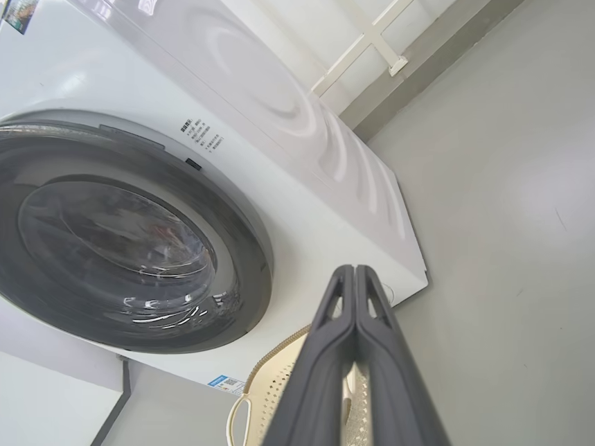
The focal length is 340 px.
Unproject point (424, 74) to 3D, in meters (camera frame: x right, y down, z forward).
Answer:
(0.427, -0.503, 1.098)

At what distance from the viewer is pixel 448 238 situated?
651 millimetres

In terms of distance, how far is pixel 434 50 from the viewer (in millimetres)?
1061

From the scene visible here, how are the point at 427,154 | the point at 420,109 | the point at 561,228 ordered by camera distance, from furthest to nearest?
the point at 420,109, the point at 427,154, the point at 561,228

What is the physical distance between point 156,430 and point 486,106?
1467mm

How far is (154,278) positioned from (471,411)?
60.1cm

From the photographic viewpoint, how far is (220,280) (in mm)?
573

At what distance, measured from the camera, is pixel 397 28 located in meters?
1.21

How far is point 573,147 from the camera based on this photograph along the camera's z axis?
0.53m

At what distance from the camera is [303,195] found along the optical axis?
489mm

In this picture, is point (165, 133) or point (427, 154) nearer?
point (165, 133)

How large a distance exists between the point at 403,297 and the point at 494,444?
272mm

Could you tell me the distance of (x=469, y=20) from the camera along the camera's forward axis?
0.99 meters

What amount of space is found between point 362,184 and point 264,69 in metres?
0.28

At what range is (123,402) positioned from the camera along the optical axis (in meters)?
1.67

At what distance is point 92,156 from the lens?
430 mm

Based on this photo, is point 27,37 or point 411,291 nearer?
point 27,37

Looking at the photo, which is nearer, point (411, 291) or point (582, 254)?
point (582, 254)

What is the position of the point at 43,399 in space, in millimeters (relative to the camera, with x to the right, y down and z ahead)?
(-1037, 723, 1513)

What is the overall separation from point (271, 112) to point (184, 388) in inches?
43.15

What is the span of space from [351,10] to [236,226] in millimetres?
988

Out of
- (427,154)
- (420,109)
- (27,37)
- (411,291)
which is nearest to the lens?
(27,37)

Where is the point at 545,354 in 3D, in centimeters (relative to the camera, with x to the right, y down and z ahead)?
(31.7, 17.0, 39.7)
